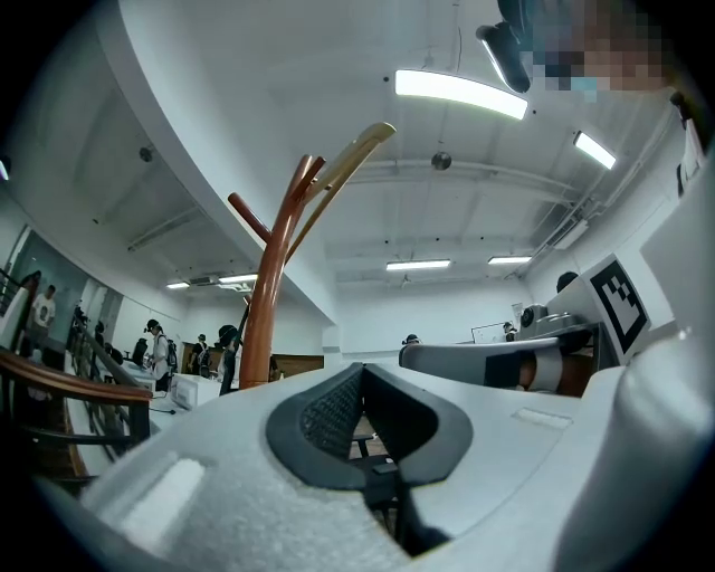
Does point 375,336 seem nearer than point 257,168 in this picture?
No

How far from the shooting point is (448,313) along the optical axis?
371.6 cm

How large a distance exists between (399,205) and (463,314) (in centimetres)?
297.9

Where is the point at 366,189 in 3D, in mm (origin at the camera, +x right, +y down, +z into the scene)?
(132, -1342, 2234)

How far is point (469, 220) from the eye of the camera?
2.635 metres

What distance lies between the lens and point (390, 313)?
12.801ft

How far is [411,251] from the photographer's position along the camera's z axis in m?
3.495

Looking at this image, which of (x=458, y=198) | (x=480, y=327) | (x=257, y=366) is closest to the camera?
(x=257, y=366)

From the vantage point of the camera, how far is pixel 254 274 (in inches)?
125.79

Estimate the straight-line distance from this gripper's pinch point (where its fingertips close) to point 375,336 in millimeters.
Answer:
3816

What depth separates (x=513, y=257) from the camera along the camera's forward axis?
8.579ft

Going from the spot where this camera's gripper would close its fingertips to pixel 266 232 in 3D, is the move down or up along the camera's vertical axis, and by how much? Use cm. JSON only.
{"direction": "up", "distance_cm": 12.9}

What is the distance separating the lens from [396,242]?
129.01 inches

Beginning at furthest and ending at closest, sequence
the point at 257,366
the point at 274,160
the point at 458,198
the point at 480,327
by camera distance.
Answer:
the point at 480,327 > the point at 458,198 > the point at 274,160 > the point at 257,366

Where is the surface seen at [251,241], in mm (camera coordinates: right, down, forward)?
(-883, -342, 1254)

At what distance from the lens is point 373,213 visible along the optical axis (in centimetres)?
265.7

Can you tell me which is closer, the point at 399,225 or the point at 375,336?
the point at 399,225

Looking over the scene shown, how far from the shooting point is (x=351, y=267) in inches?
148.90

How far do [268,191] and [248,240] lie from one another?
0.605 m

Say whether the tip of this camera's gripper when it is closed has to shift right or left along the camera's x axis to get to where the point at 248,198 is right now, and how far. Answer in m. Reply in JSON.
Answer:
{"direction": "left", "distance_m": 0.909}

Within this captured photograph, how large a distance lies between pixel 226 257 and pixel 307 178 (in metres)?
4.377

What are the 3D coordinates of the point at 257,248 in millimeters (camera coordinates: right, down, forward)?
(-881, -302, 1342)

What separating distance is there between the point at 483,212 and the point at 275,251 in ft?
11.427

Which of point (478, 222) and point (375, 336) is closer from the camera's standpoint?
point (478, 222)

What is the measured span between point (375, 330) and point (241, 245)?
321.1 centimetres

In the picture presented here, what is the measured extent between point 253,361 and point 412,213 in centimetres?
296.2

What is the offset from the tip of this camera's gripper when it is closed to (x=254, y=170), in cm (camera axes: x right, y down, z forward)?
(-93.1, -105.9, 109.0)
